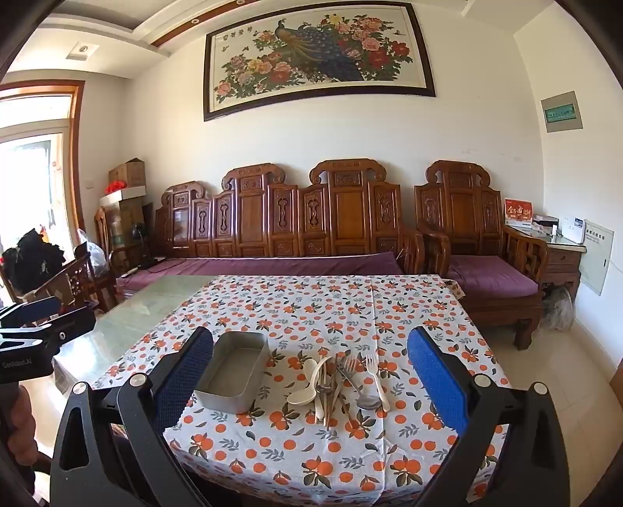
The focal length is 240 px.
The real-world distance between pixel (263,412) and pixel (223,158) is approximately 183 cm.
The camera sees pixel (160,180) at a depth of 188 cm.
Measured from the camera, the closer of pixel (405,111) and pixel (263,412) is pixel (263,412).
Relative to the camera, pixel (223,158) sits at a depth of 170 cm.
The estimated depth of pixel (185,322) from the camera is 70 cm.
